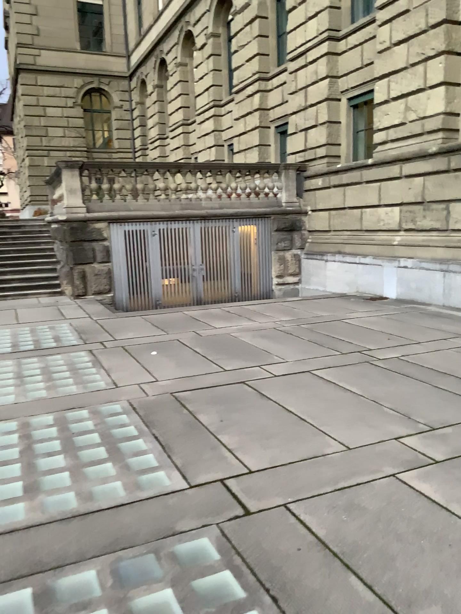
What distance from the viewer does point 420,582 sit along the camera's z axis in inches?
83.9

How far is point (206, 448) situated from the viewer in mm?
3467

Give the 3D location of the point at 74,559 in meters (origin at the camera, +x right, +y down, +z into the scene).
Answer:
(-0.71, 1.19, 2.34)

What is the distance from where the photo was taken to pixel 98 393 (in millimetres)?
4609

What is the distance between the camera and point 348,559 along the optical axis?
2285mm

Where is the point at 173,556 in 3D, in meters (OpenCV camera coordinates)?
(-0.26, 1.18, 2.35)

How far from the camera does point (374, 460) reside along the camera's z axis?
320cm

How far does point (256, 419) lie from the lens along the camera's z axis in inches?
156

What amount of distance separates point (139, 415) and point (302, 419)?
4.26 ft

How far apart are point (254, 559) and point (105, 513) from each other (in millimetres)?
880

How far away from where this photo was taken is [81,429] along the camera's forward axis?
3820mm

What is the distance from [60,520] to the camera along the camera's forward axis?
8.70 feet

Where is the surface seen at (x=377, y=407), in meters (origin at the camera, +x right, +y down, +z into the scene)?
(1.19, 0.87, 4.10)

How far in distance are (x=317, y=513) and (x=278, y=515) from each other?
20 centimetres

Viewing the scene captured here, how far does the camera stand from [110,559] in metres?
2.34

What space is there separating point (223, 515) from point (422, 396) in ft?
7.79
